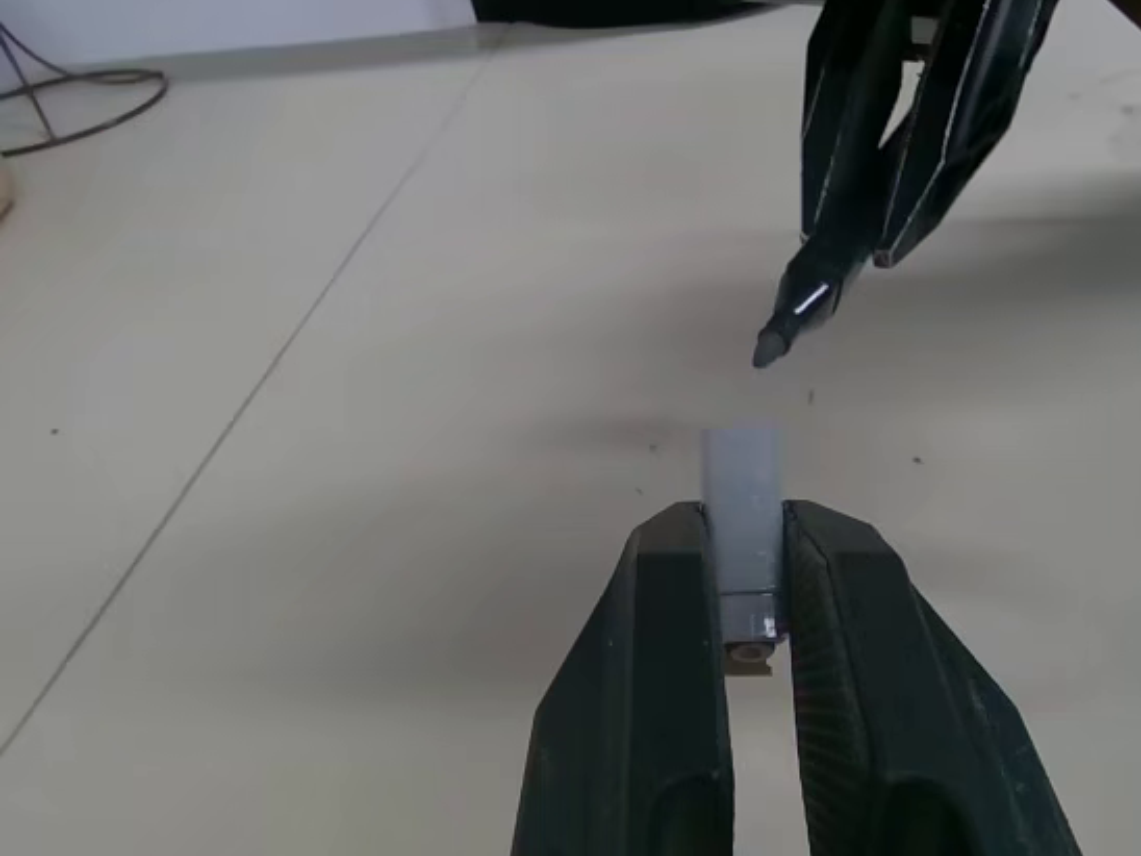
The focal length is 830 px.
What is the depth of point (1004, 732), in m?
0.064
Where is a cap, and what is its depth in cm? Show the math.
Location: (742, 509)
Edges: (738, 427), (749, 642)
Apparent size = √((749 - 738)² + (642 - 427)²) = 215 px
Physical size ≈ 2.5 cm
Distance from the camera = focal length · physical size / apparent size = 830 · 2.5 / 215 = 9.7 cm
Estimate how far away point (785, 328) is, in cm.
13.8
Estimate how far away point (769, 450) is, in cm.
9.6
